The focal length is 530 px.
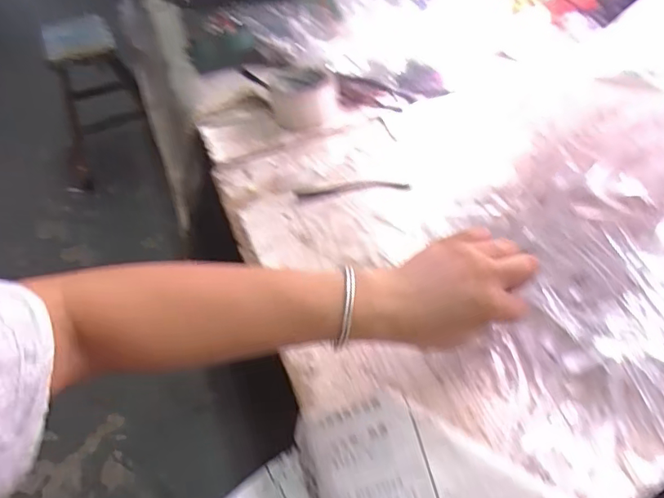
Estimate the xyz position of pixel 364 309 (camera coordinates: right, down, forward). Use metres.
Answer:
(0.025, 0.045, 0.397)

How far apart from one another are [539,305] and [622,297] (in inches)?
2.67

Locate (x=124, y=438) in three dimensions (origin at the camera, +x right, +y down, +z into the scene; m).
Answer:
(-0.590, 0.542, 1.531)

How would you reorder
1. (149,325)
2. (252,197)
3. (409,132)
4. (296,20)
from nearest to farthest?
(149,325) → (252,197) → (409,132) → (296,20)

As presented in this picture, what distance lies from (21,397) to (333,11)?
90.1 centimetres

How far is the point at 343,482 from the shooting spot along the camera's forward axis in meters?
0.400

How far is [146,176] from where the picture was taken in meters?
2.334

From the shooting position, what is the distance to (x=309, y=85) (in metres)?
0.840

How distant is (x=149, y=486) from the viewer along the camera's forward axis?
1398 mm

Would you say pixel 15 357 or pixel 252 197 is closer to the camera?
pixel 15 357

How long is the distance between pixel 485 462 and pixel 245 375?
128.4cm

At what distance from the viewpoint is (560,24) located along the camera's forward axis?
0.946 metres

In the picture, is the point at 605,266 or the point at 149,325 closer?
the point at 149,325

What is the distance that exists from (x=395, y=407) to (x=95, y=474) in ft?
4.221

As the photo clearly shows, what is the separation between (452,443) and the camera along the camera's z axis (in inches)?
15.13

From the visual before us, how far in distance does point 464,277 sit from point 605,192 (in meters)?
0.155

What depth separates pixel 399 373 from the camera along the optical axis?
48.6 cm

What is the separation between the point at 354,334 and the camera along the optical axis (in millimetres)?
413

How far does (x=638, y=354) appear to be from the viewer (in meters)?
0.406

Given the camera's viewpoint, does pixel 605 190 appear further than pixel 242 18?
No

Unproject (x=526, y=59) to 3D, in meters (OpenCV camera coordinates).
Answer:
(0.349, -0.341, 0.927)

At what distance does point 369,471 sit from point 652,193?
32.7 cm

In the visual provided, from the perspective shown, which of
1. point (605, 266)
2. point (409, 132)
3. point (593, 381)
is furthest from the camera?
point (409, 132)
